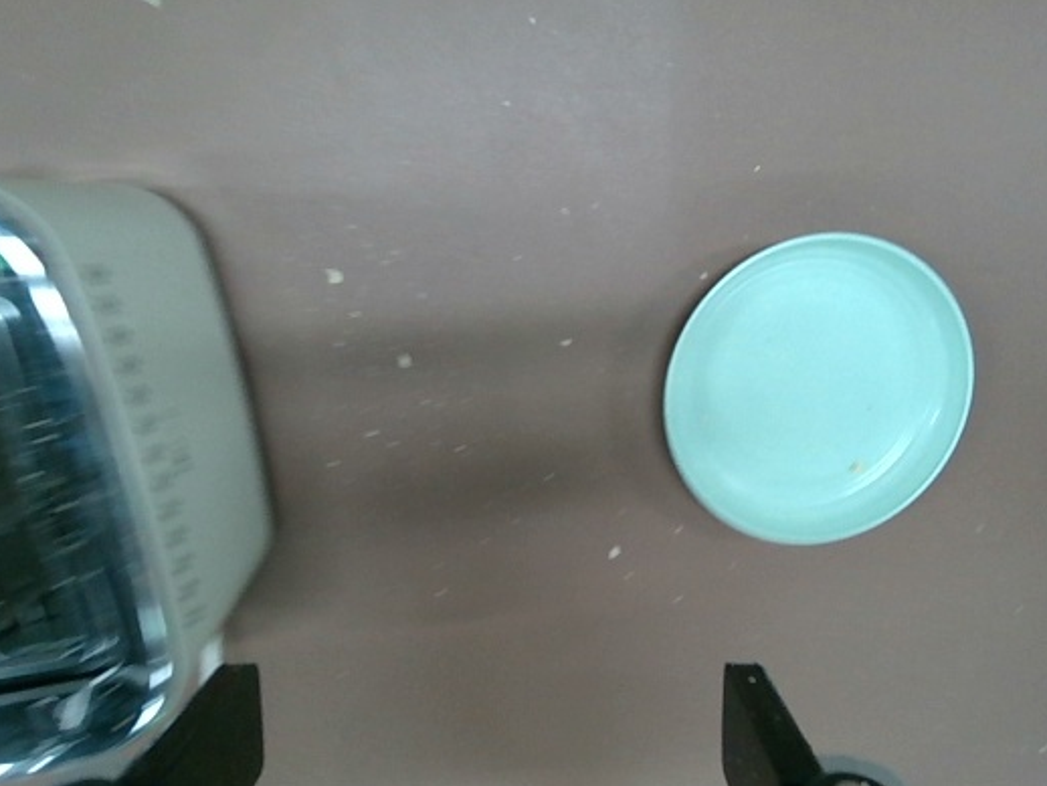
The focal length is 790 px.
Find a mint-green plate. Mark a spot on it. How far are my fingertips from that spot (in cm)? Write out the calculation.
Where the fingertips would meet: pixel (495, 680), depth ≈ 16.4 cm
Mint-green plate: pixel (817, 390), depth ≈ 50.2 cm
Forward = object depth − fingertip depth = 50.2 − 16.4 = 33.8 cm
Right of the fingertips ≈ 18.5 cm
Down from the fingertips ≈ -5.8 cm
Total distance = √(forward² + right² + down²) = √(33.8² + 18.5² + (-5.8)²) = 39.0 cm
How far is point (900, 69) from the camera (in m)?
0.467
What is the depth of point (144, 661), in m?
0.324
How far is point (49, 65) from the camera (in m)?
0.428
